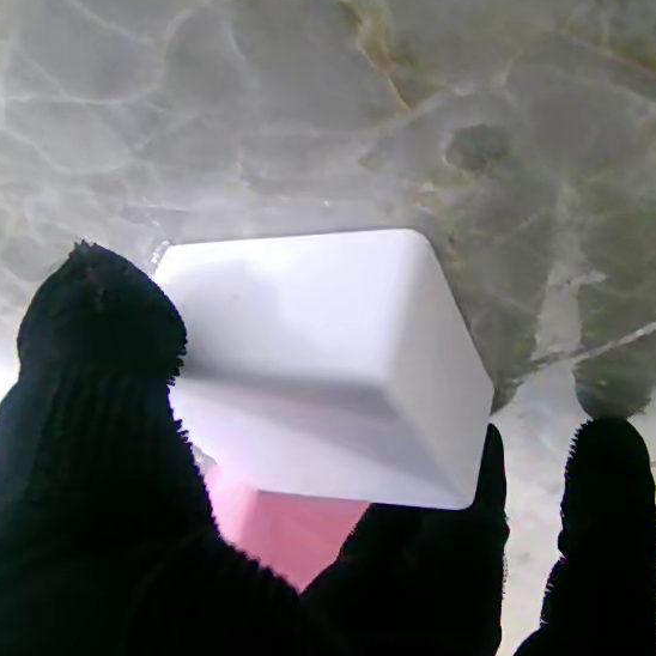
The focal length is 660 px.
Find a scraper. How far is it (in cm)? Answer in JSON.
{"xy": [326, 362], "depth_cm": 9.8}
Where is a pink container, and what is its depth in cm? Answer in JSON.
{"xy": [279, 528], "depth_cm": 19.9}
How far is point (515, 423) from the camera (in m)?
0.165
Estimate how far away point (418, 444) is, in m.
0.104
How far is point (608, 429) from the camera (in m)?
0.147
